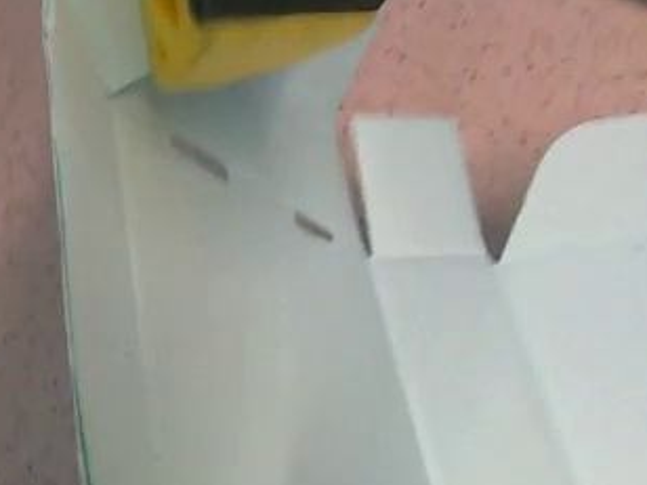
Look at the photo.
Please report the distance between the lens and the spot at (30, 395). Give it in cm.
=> 32.0
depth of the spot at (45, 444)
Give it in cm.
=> 30.8
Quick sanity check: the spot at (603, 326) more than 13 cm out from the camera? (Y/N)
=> Y
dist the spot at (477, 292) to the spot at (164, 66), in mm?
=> 133
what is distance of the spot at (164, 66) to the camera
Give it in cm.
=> 14.2
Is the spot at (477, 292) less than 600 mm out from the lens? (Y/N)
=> Y
